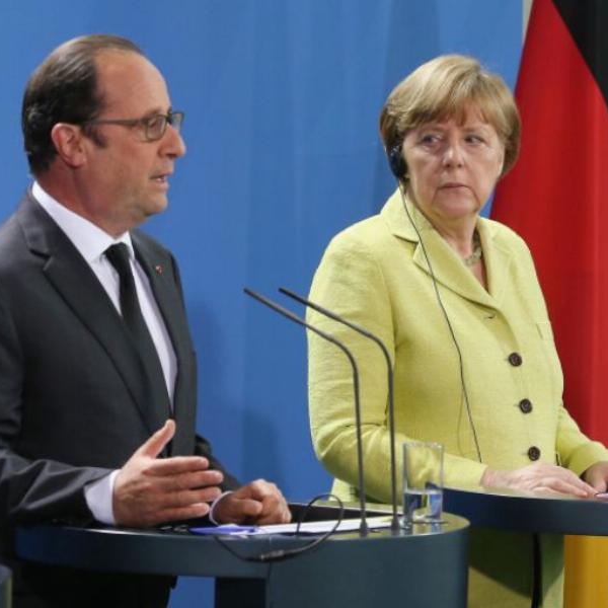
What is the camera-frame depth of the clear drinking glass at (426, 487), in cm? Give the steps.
Edge pixels: (423, 442), (423, 523)
Real size across the view: about 11.8 cm
Size in the image = 523 - 442 = 81 px
Focal length: about 3380 px
Depth = focal length * real size / size in the image = 3380 * 11.8 / 81 = 492.4 cm
